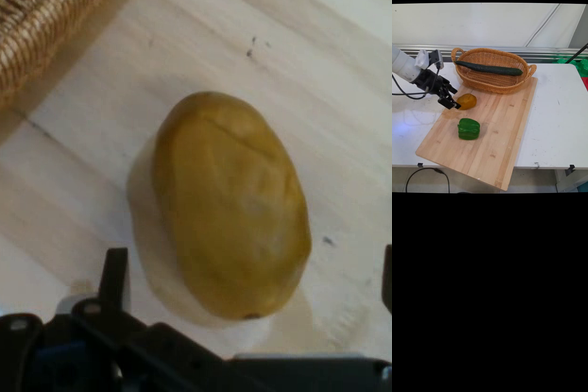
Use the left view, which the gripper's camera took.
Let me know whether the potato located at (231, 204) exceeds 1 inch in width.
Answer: yes
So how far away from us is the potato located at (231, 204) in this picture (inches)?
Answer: 7.9 inches
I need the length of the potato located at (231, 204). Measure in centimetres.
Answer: 8.8 centimetres
